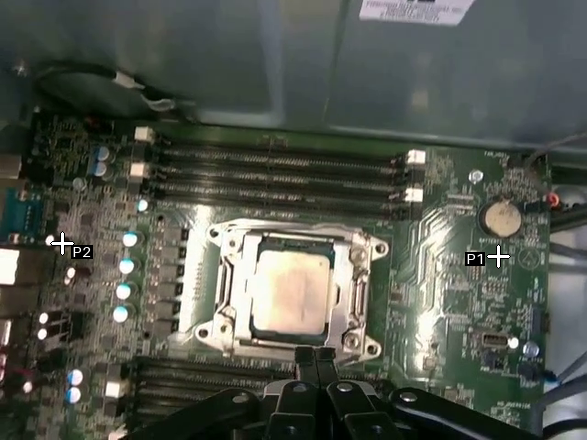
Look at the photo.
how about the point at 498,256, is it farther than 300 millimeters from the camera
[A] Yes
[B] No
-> B
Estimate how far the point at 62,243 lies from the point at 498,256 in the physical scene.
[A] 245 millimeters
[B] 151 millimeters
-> A
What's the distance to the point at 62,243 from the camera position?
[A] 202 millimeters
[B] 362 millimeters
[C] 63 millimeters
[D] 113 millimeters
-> A
